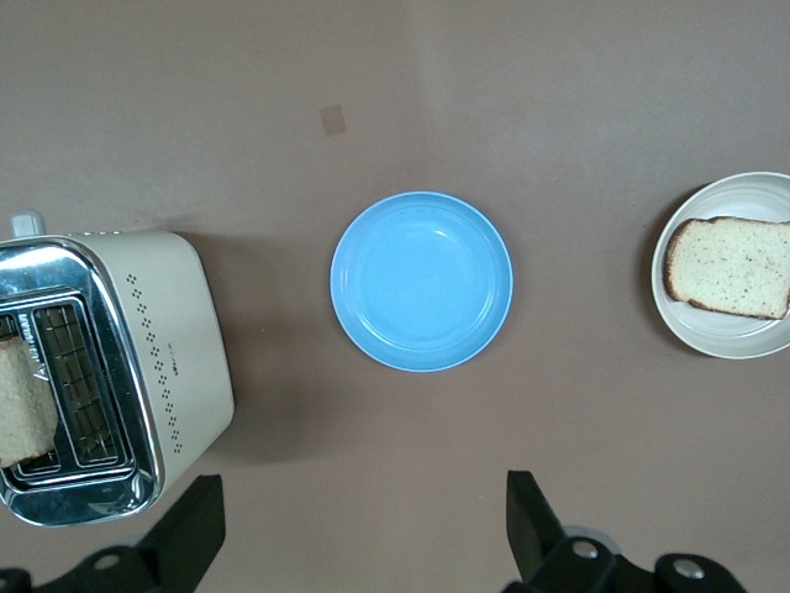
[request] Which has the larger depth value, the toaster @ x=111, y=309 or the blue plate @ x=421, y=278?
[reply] The blue plate
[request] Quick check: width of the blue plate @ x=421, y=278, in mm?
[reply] 199 mm
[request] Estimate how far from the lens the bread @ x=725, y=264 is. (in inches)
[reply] 20 in
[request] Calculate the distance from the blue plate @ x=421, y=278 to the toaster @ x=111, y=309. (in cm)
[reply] 30 cm
